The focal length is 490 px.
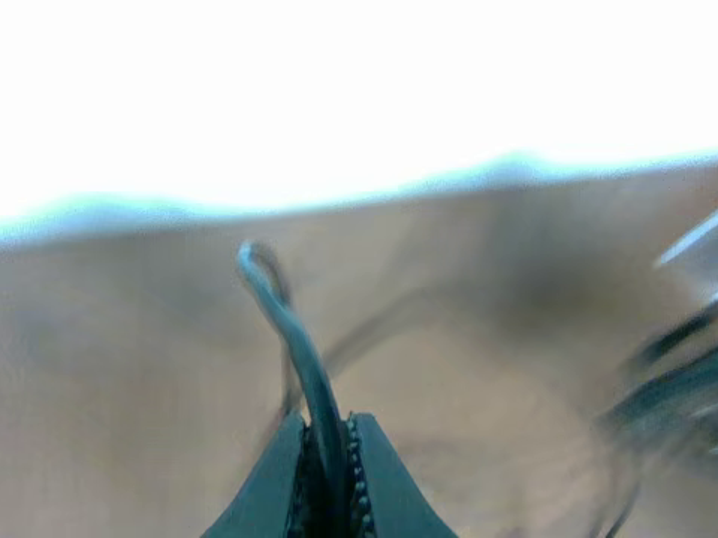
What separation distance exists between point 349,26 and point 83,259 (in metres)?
0.298

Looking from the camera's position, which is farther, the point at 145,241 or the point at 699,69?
the point at 699,69

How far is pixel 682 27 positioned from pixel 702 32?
0.038 meters

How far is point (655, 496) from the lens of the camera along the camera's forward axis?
0.472 meters

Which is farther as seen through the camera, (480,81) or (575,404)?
(575,404)

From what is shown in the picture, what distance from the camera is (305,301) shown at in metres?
0.468

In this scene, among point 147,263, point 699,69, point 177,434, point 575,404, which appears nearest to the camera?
point 177,434

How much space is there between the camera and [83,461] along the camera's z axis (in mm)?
334

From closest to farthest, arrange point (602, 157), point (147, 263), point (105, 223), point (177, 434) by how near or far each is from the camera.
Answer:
point (177, 434)
point (105, 223)
point (147, 263)
point (602, 157)

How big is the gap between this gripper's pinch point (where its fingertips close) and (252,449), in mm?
313

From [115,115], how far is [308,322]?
0.778ft

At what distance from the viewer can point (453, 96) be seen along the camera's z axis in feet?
1.441

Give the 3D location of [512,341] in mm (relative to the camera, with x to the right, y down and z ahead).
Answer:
(160, 77, 522)

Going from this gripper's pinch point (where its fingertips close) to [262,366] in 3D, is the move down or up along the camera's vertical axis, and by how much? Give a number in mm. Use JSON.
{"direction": "down", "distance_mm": 51}

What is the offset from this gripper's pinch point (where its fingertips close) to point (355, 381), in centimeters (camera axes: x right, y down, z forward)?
(0.3, 6.8, 34.4)

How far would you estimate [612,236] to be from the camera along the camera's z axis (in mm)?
679

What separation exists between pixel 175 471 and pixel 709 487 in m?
0.508

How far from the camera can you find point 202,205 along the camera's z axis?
43.2 centimetres

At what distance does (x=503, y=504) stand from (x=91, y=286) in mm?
400

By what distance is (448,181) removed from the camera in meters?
0.561

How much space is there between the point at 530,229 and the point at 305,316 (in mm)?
334

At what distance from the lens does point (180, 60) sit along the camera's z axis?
0.307 metres

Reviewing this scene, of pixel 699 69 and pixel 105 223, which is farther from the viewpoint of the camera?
pixel 699 69

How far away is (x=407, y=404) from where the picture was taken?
443mm

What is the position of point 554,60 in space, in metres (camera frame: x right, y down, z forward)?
(0.177, -0.191, 0.453)

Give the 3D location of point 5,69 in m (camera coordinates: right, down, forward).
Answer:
(-0.207, -0.117, 0.270)

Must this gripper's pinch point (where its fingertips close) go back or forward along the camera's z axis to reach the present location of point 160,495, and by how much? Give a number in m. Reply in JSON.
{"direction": "forward", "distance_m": 0.244}
